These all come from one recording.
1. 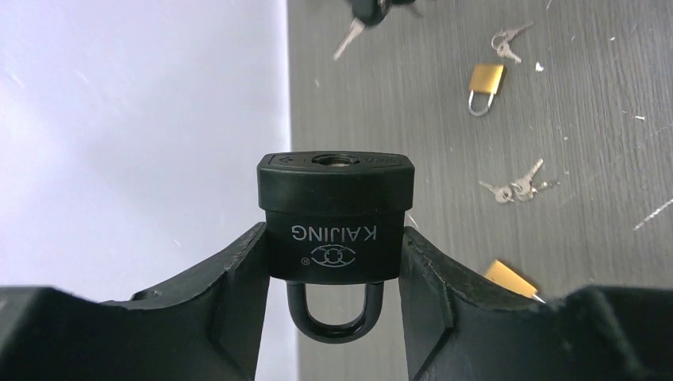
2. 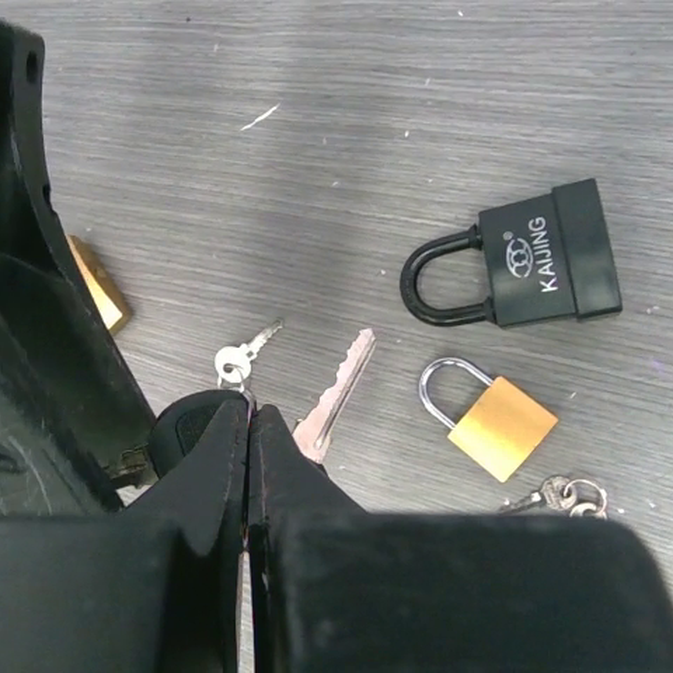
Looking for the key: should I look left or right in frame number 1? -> right
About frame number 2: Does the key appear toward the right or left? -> left
